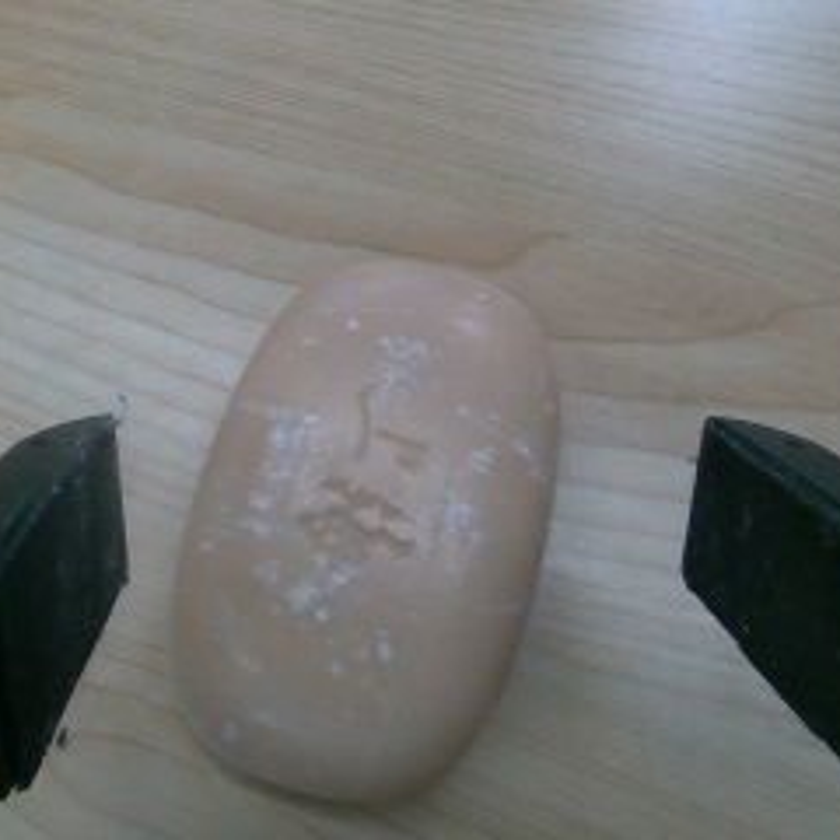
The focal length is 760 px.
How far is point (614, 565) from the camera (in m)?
0.137
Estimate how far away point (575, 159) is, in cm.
17.0
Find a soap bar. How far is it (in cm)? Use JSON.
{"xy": [358, 565], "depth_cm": 11.3}
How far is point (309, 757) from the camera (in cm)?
11.0
